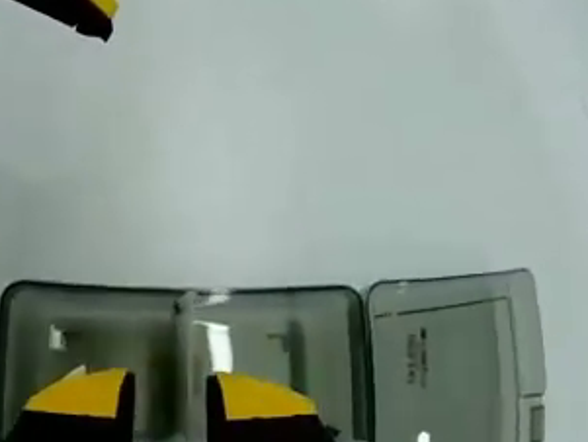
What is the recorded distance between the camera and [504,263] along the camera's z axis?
233 millimetres

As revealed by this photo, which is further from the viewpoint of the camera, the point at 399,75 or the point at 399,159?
the point at 399,75

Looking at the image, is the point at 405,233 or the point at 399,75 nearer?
the point at 405,233

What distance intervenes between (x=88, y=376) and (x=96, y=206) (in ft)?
0.305

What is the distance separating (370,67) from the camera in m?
0.253

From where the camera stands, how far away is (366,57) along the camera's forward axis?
25.6 centimetres

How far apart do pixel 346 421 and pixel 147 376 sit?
7.8cm

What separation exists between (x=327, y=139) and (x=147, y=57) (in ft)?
0.352

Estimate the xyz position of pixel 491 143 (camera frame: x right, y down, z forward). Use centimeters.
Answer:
(14.4, -5.0, 26.9)

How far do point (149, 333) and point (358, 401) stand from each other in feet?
0.278

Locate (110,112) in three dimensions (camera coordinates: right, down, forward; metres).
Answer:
(-0.088, -0.053, 0.182)

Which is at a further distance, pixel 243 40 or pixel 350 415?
pixel 243 40

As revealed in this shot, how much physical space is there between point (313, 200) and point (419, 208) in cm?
6.4

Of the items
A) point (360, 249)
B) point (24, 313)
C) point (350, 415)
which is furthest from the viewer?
point (360, 249)

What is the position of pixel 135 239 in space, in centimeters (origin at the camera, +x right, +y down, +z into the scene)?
(-6.6, 0.8, 16.5)

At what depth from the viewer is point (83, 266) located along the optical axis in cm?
15.3

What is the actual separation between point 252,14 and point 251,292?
7.42 inches

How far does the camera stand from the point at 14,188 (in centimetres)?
15.3

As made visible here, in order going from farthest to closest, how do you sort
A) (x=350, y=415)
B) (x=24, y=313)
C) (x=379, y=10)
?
(x=379, y=10) > (x=350, y=415) > (x=24, y=313)

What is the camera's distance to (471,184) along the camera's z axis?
24.5 cm

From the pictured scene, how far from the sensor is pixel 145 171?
17.8 centimetres

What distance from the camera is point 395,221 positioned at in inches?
8.41

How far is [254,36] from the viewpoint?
0.760 feet
